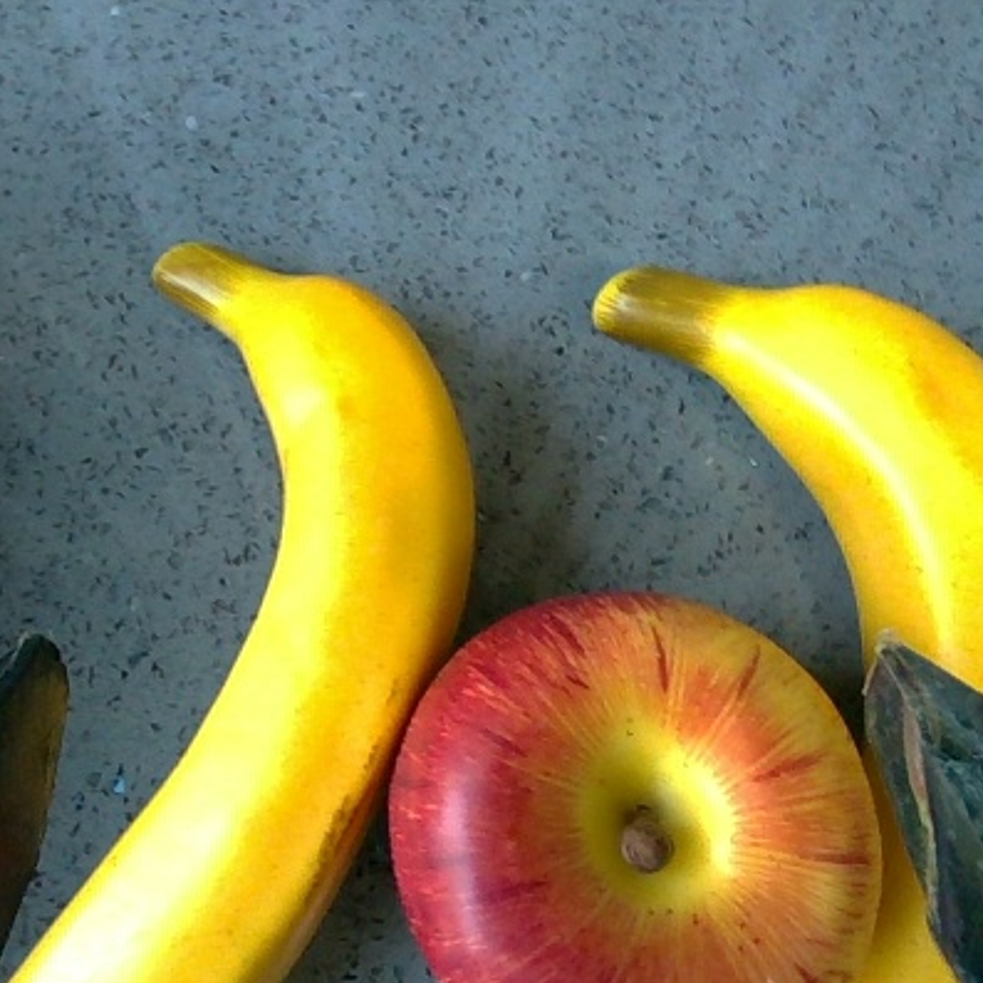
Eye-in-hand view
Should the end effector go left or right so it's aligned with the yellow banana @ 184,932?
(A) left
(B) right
(A)
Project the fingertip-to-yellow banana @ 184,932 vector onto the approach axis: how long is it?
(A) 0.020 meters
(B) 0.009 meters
(A)
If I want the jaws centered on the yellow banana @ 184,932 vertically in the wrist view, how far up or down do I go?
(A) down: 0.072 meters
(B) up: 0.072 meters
(A)
